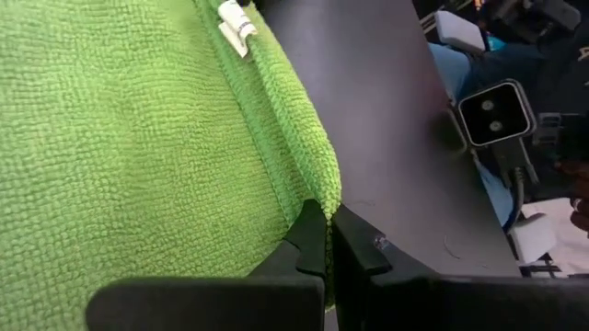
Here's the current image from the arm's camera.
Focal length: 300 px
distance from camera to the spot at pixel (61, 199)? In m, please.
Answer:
0.082 m
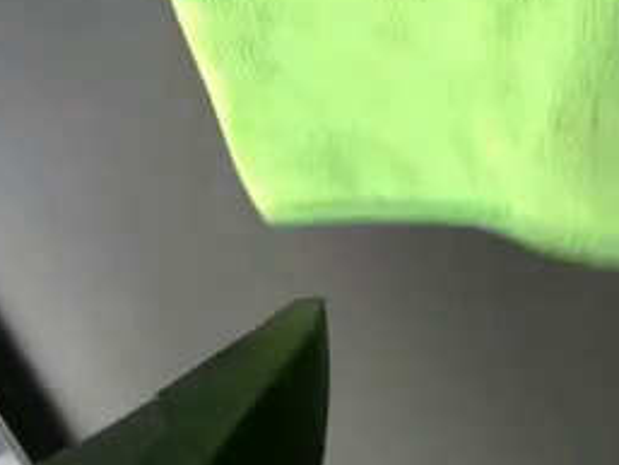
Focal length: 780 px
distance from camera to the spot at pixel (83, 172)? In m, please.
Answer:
0.333 m
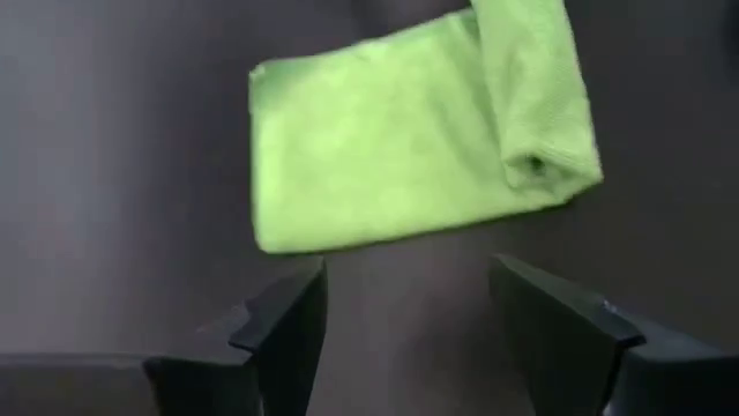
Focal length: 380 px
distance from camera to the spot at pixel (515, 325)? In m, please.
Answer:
0.092 m
